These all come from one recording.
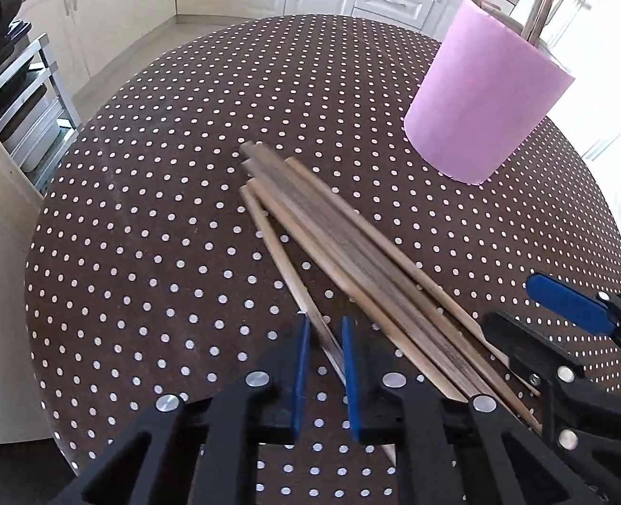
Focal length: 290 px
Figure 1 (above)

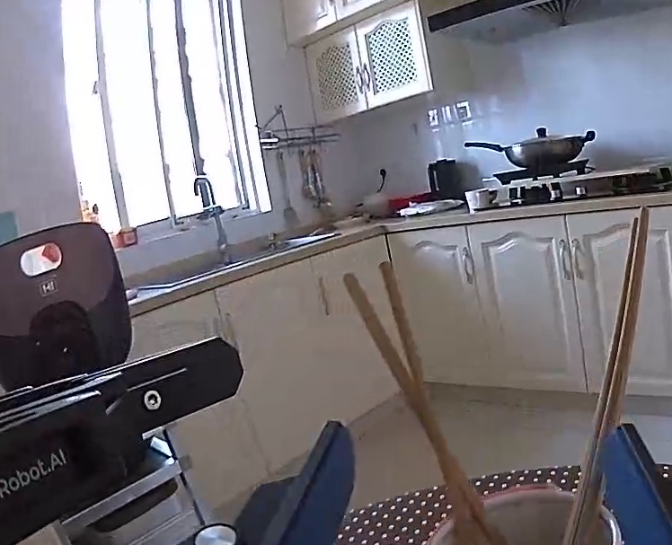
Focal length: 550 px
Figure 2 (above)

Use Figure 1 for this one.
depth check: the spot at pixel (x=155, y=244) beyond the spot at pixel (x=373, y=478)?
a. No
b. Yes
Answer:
b
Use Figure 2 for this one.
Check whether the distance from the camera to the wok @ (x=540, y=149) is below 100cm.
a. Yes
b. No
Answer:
b
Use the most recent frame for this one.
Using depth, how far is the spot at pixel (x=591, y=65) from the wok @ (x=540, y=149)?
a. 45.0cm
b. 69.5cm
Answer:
a
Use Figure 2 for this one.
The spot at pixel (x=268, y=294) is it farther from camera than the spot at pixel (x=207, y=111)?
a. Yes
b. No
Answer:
b
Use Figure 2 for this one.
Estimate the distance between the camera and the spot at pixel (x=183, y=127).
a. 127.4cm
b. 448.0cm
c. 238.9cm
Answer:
c
